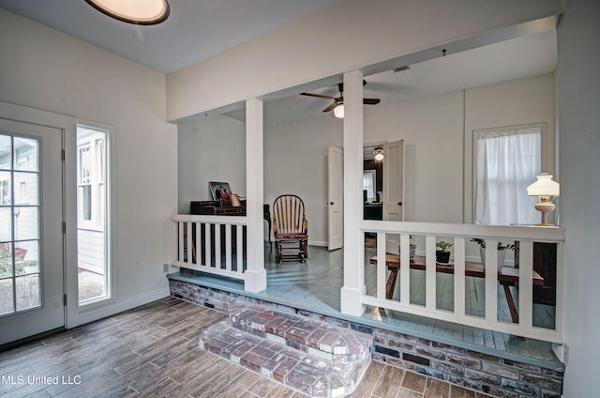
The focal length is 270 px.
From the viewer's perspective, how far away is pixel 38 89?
2.53 m

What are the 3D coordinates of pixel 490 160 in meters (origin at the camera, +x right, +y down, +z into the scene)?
(2.89, -0.59, 4.04)

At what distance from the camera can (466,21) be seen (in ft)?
5.97

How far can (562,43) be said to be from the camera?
1.60 m

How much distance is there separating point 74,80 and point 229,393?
10.8 feet

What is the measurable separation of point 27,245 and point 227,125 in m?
3.45

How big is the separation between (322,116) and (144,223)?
3.76 m

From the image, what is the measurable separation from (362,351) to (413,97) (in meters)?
4.01

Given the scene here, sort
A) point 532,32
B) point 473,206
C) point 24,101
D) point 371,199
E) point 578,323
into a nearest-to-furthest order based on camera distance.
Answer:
point 578,323
point 532,32
point 24,101
point 473,206
point 371,199

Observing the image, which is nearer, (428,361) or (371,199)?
(428,361)

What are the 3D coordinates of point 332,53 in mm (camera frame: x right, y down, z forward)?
(284, -1280, 2344)

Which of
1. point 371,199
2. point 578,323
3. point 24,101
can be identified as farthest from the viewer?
point 371,199

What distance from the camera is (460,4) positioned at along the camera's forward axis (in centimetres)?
184

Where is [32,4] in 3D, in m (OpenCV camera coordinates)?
(-2.27, -1.65, 2.26)

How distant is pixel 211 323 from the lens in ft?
9.01

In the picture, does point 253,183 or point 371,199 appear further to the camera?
point 371,199

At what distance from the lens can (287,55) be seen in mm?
2602

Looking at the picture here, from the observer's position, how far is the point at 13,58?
238cm

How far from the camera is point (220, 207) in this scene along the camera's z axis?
163 inches

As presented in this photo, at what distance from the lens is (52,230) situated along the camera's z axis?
258 cm

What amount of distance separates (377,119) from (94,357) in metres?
4.96

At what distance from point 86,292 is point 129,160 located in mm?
1853

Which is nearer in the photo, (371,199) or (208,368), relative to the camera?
(208,368)
